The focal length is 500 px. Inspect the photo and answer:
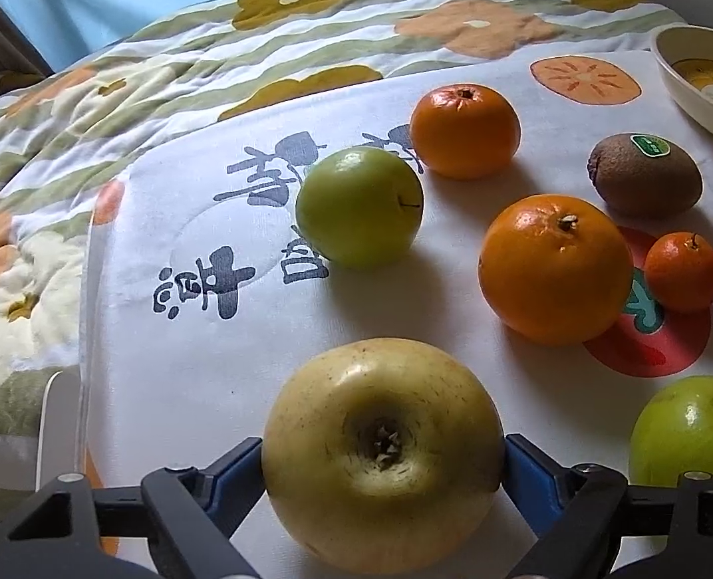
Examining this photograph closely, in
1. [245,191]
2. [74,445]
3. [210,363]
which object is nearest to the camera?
[74,445]

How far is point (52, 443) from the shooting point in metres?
0.153

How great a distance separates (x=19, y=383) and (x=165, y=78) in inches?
25.32

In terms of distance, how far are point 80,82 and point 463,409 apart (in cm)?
109.6

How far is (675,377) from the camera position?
168 mm

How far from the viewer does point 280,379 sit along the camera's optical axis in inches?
7.75

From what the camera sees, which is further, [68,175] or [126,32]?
[126,32]

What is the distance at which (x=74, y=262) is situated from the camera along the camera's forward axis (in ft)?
1.864

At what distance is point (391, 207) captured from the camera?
201 millimetres

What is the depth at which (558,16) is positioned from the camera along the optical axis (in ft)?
2.656

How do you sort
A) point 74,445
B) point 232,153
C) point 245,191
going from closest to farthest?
1. point 74,445
2. point 245,191
3. point 232,153

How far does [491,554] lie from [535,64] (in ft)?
1.108

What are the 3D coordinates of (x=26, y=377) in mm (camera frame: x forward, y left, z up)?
(447, 361, -87)

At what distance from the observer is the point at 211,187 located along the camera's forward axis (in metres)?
0.286

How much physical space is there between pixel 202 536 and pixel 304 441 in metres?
0.046

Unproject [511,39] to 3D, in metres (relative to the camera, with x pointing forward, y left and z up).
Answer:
(0.746, -0.258, 0.435)

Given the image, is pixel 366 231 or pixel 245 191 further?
pixel 245 191

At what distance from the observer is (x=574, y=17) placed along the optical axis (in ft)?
2.628

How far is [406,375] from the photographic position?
121 millimetres

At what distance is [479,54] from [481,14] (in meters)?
0.184

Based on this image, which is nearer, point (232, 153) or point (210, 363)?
point (210, 363)

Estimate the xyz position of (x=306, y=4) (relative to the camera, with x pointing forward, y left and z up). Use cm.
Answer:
(96.1, 11.6, 63.0)

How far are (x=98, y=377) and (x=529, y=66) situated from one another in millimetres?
351
